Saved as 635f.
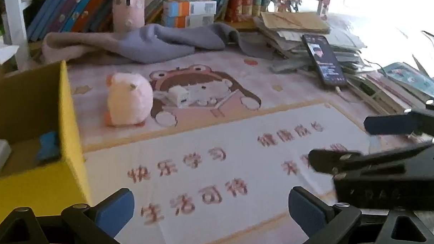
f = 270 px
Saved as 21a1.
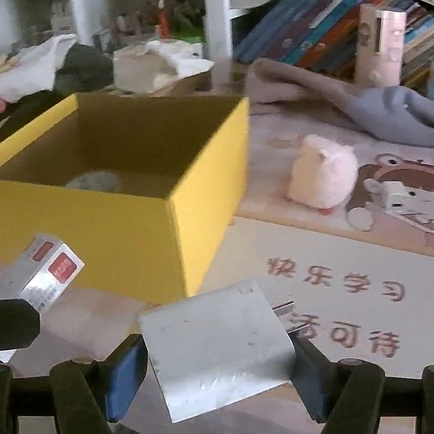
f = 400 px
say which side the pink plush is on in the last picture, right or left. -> right
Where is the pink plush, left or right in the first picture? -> left
